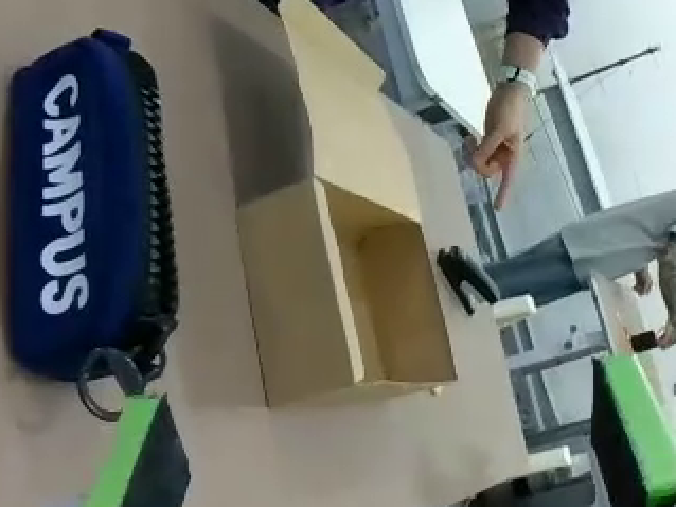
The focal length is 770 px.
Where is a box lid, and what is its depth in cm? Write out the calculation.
Position in the image: (359, 155)
Endpoints: (312, 6), (371, 200)
Size in pixels = sqrt((371 - 312)**2 + (200 - 6)**2) = 203 px
Actual size ~ 21.3 cm
Depth = focal length * actual size / size in pixels = 770 * 21.3 / 203 = 80.8 cm
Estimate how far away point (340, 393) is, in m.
0.622
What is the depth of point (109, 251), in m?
0.406
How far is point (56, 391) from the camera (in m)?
0.428
